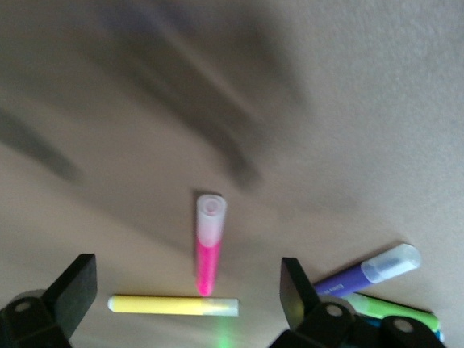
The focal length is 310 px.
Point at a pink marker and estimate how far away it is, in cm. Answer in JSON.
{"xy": [211, 207], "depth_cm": 16.8}
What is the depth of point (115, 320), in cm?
38.8
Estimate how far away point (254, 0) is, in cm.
9.1
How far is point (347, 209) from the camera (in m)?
0.170
